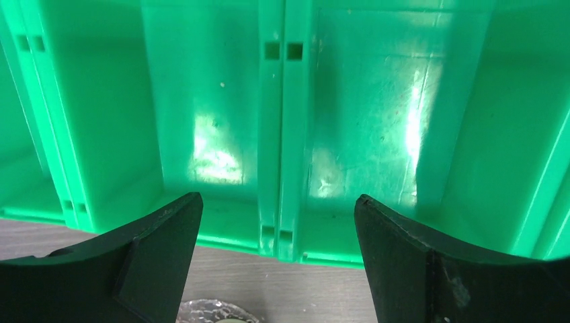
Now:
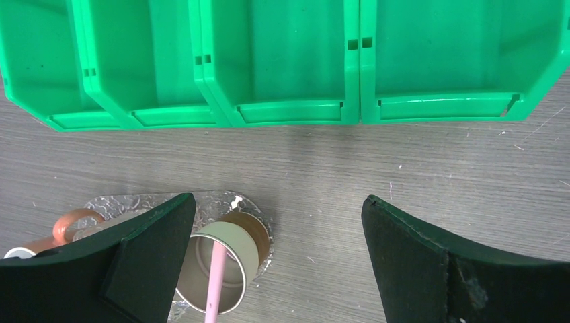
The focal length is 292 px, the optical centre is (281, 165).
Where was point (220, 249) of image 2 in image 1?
out of view
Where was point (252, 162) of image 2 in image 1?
[224, 269]
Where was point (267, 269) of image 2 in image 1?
out of view
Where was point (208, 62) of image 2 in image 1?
hidden
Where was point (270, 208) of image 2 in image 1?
[259, 309]
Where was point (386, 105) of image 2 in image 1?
hidden
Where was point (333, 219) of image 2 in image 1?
[330, 310]
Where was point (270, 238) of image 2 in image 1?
out of view
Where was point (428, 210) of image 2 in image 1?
hidden
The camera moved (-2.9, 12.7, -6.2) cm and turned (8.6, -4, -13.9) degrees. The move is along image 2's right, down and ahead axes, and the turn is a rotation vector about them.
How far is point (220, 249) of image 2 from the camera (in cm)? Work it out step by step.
Match in image 1: out of view, so can't triangulate
Depth ≈ 27.3 cm
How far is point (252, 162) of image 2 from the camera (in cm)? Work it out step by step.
Match in image 1: (224, 269)
Lens distortion: small
With the camera's turn undone = (224, 269) rotated by (-8.6, 4, 13.9) degrees = (212, 304)
Parallax in y = 304 - 162 = 142 px
Pixels from centre = 304 - 165 = 139 px
Depth = (focal length × move down - pixels from centre × move ahead) / parallax = (292 × 12.7 - 139 × (-6.2)) / 142 = (3708.4 - (-861.8)) / 142 = 4570.2 / 142 = 32.2 cm
